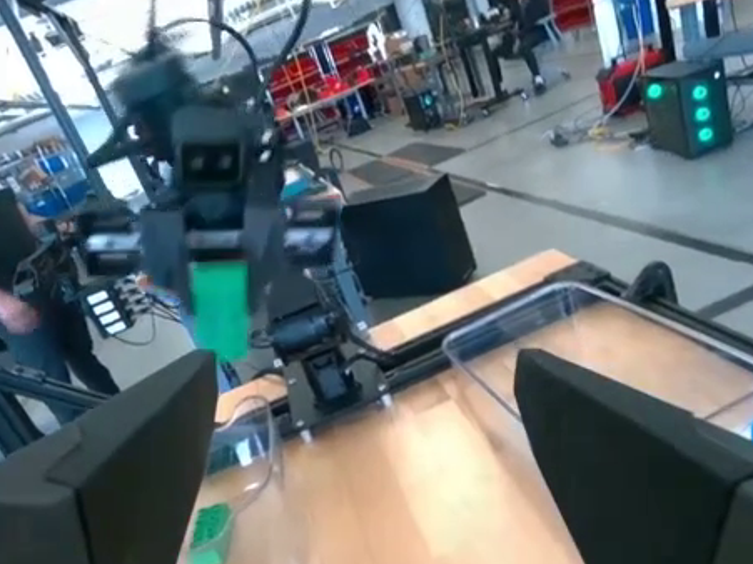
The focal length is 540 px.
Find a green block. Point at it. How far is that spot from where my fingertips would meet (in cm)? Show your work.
Where the fingertips would meet: at (378, 369), depth ~ 10.9 cm
Green block: at (217, 276), depth ~ 33.0 cm
Ahead = object depth - fingertip depth = 33.0 - 10.9 = 22.1 cm
Right of the fingertips ~ -7.6 cm
Down from the fingertips ~ -1.9 cm
Distance = sqrt(ahead**2 + right**2 + down**2) = sqrt(22.1**2 + (-7.6)**2 + (-1.9)**2) = 23.4 cm
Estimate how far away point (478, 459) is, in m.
0.519
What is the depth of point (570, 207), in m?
3.147
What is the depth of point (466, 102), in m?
5.561
